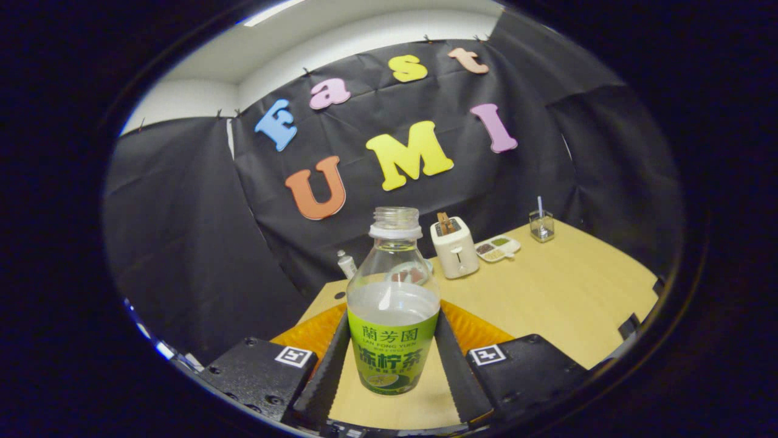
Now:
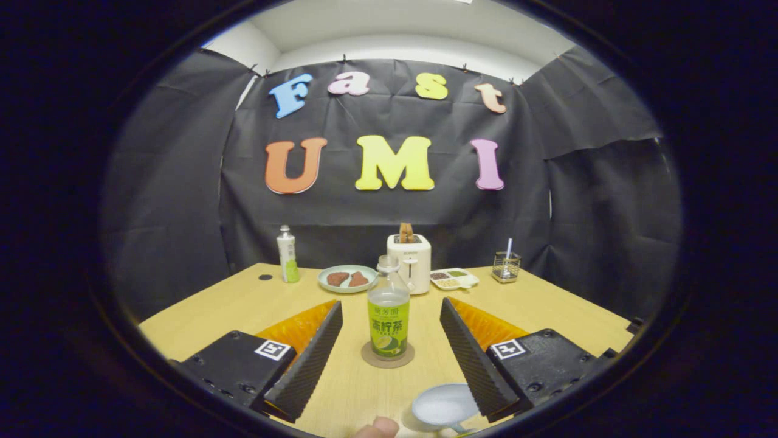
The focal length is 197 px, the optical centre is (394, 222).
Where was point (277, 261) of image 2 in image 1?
[343, 278]
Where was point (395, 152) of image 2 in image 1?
[405, 144]
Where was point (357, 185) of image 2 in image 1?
[384, 187]
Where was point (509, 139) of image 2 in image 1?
[504, 95]
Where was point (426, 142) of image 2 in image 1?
[430, 124]
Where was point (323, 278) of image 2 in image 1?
[388, 281]
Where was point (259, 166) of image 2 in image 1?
[289, 202]
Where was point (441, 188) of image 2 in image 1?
[460, 163]
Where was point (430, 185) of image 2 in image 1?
[450, 164]
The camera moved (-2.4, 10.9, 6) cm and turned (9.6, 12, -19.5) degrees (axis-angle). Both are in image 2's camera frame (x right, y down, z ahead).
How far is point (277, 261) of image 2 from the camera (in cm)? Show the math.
In image 1: (343, 278)
Lens distortion: too large to triangulate
Depth ≈ 77.8 cm
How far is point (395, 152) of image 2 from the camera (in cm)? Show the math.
In image 1: (405, 144)
Lens distortion: too large to triangulate
Depth ≈ 82.8 cm
